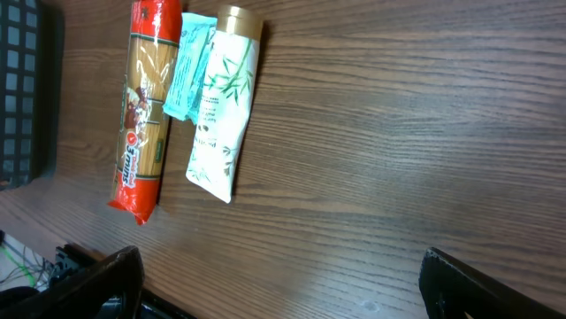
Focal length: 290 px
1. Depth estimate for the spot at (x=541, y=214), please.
Roughly 0.214 meters
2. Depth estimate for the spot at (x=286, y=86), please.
Roughly 0.313 meters
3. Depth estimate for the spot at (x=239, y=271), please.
Roughly 0.353 meters
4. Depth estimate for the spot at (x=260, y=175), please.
Roughly 0.333 meters
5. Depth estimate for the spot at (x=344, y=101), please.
Roughly 0.283 meters
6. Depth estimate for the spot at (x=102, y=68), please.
Roughly 0.476 meters
